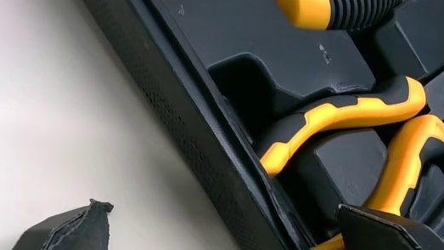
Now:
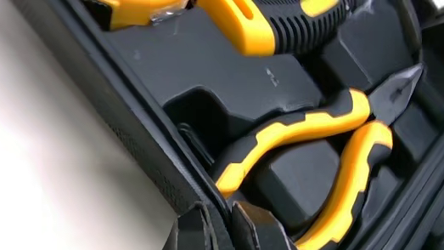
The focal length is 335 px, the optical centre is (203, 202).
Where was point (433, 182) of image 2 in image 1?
out of view
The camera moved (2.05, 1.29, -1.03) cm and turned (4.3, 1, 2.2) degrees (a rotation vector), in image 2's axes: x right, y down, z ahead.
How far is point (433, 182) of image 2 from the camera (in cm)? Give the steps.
In image 1: out of view, so can't triangulate
Estimated depth: about 15.2 cm
